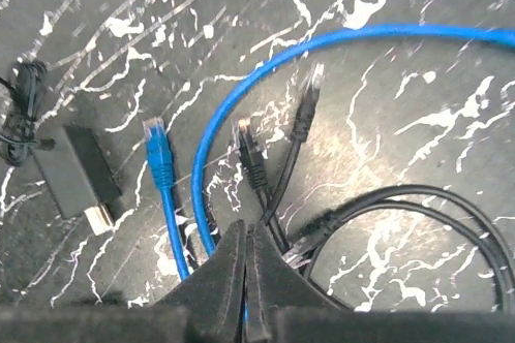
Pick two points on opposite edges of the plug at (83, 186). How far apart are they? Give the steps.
Physical size ≈ 6.5 cm
Opposite edges: (56, 129), (105, 231)
Size in the image = sqrt((105 - 56)^2 + (231 - 129)^2) = 113 px
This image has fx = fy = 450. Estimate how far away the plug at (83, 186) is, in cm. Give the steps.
Depth = focal length * physical size / size in the image = 450 * 6.5 / 113 = 25.9 cm
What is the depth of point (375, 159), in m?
0.273
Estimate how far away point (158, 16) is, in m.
0.276
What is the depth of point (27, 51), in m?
0.283
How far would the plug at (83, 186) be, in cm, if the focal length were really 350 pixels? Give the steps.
Depth = focal length * physical size / size in the image = 350 * 6.5 / 113 = 20.1 cm
